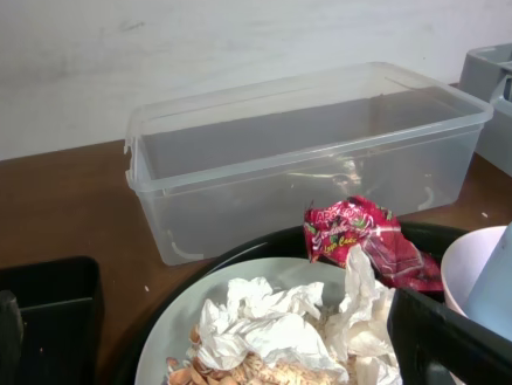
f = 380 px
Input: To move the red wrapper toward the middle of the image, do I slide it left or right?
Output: Left.
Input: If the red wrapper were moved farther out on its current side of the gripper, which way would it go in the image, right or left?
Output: Right.
